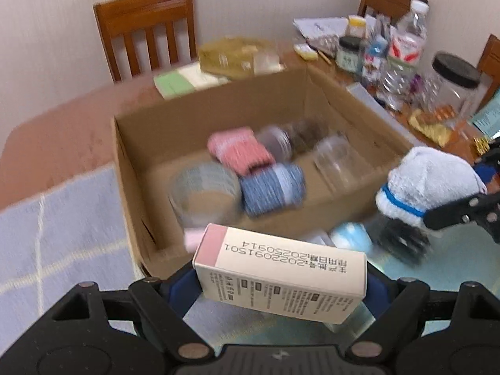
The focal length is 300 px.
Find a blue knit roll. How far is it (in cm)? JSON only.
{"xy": [273, 188], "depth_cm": 33.2}
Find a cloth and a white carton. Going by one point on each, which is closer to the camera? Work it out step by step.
Cloth: pixel (429, 181), depth ~ 21.0 cm
White carton: pixel (283, 277), depth ~ 12.0 cm
Depths: 12.0 < 21.0
Closer to the camera: white carton
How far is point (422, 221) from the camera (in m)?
0.225
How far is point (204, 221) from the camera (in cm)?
29.7
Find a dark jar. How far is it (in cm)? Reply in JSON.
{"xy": [402, 240], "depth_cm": 29.5}
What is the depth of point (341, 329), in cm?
26.1
